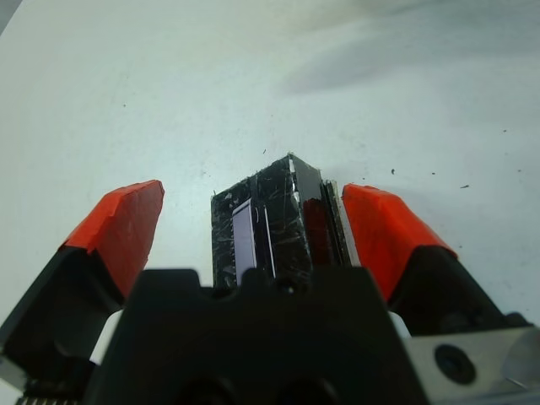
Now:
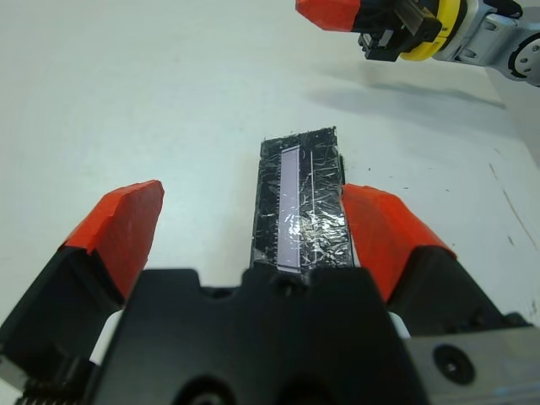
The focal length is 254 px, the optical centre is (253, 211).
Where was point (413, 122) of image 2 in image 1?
[457, 57]
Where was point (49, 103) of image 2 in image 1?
[13, 214]
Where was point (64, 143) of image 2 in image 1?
[28, 260]
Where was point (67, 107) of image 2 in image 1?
[26, 214]
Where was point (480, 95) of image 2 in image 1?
out of view
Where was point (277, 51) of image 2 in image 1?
[225, 30]
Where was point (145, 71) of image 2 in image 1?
[87, 135]
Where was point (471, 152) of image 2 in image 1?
out of view
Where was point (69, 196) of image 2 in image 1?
hidden
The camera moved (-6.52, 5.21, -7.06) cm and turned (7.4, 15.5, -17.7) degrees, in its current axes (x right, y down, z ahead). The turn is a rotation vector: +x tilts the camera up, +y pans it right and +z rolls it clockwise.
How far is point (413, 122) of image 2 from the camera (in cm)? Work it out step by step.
In image 1: (457, 57)
Lens distortion: small
Without the rotation = (457, 57) rotated by (-7.4, -15.5, 17.7) degrees = (380, 163)
Parallax in y = 163 - 122 = 41 px
Pixels from centre = 163 - 211 = -48 px
Depth = (focal length * move down - pixels from centre * move ahead) / parallax = (254 * 5.21 - (-48) * (-7.06)) / 41 = (1323.34 - 338.88) / 41 = 984.46 / 41 = 24.0 cm
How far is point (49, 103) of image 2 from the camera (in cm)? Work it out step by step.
In image 1: (13, 214)
Lens distortion: small
Without the rotation = (13, 214) rotated by (-7.4, -15.5, 17.7) degrees = (-151, 139)
Parallax in x = -151 - 49 = -200 px
Pixels from centre = -151 - 253 = -404 px
Depth = (focal length * move right - pixels from centre * move ahead) / parallax = (254 * (-6.52) - (-404) * (-7.06)) / (-200) = (-1656.08 - 2852.24) / (-200) = -4508.32 / (-200) = 22.5 cm
